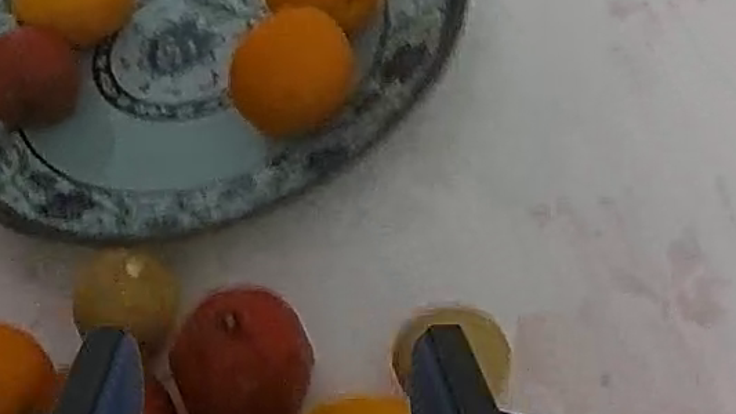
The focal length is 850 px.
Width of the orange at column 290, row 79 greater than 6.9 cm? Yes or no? No.
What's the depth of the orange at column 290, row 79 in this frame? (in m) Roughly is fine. 0.21 m.
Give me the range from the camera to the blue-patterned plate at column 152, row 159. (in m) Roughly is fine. 0.24 m.
